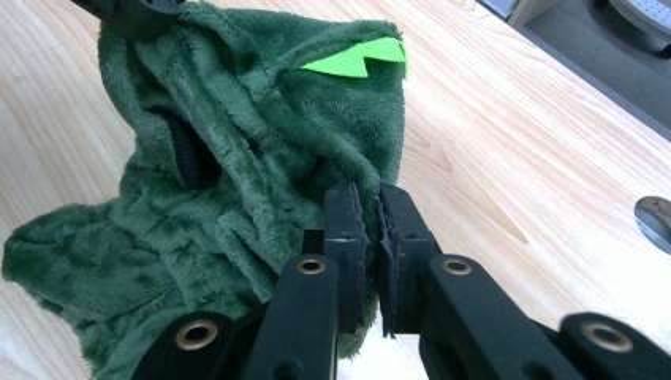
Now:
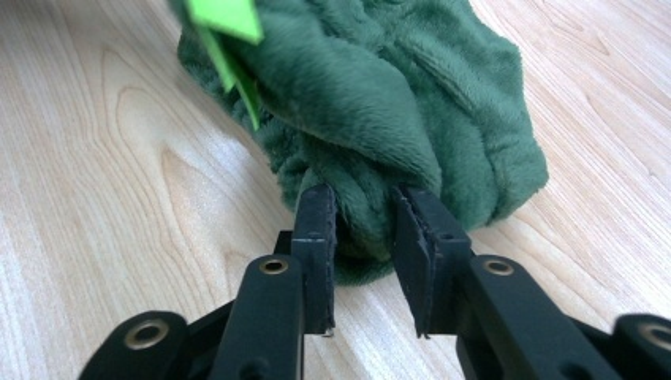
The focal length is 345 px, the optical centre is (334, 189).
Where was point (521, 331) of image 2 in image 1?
on the gripper
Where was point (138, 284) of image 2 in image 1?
out of view
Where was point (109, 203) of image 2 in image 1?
out of view
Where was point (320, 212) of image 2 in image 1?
on the gripper
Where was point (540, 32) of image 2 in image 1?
hidden
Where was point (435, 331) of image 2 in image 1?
on the gripper
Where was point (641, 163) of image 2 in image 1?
hidden
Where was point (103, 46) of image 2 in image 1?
out of view
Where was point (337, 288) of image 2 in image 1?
out of view
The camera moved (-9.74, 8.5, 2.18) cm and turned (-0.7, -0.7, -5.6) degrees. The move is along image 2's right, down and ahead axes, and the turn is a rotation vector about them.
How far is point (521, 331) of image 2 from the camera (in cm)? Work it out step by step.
In image 1: it moves with the camera, so can't triangulate
Depth: about 5.2 cm
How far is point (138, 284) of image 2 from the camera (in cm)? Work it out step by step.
In image 1: out of view, so can't triangulate
Depth: about 12.8 cm
